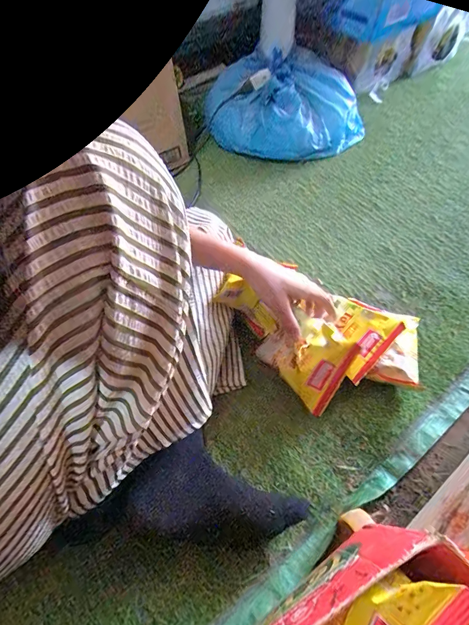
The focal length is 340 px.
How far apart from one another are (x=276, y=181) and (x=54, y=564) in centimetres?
75.1

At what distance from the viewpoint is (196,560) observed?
1.321ft

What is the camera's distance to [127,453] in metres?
0.307

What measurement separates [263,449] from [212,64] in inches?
35.62

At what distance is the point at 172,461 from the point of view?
0.455 meters

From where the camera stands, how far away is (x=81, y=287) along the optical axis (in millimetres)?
178

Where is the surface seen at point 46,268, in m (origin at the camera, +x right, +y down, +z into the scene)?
(-0.095, -0.022, 0.172)

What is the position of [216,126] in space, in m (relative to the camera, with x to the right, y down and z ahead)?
(-0.044, -0.452, 0.828)

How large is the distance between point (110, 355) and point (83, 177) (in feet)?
0.319

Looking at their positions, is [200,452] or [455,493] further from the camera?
[200,452]

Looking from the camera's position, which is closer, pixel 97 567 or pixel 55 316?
pixel 55 316

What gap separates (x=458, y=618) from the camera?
16.7 cm

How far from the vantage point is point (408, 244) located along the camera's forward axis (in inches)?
26.03

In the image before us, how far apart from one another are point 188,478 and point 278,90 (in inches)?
29.94

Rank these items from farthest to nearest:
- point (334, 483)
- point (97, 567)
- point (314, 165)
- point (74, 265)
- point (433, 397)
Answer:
point (314, 165) > point (433, 397) > point (334, 483) > point (97, 567) > point (74, 265)

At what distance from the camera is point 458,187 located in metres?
0.726

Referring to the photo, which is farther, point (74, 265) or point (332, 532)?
point (332, 532)

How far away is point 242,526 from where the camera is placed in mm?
422

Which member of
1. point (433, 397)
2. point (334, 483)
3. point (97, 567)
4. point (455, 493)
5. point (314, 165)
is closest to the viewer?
point (455, 493)

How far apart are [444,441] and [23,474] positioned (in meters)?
0.497

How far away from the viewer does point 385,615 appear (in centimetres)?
18.5

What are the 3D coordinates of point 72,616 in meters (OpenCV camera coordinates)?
(-0.178, 0.334, 0.375)

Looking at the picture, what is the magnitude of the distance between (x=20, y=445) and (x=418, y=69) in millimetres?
1105
